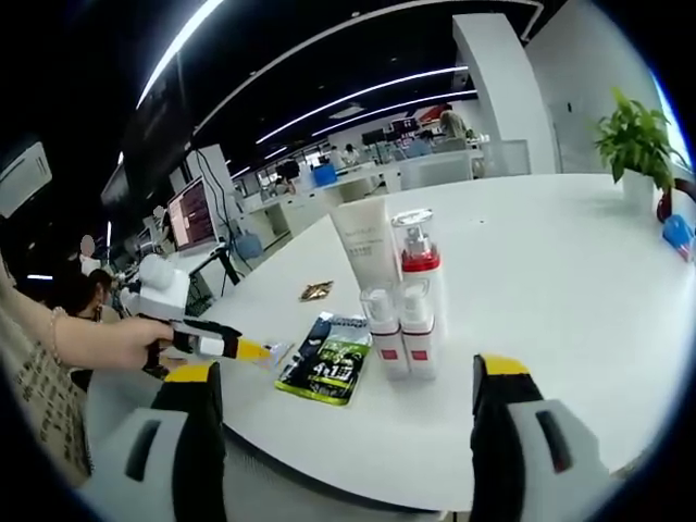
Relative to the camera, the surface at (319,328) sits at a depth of 0.353 metres.
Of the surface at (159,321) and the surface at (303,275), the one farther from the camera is the surface at (303,275).
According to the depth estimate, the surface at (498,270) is 0.329 metres from the camera.
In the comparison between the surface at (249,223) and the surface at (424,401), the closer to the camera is the surface at (424,401).
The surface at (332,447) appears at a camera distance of 0.172 metres.
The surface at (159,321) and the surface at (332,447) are 0.235 metres apart.
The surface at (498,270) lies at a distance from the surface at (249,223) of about 3.751 metres.
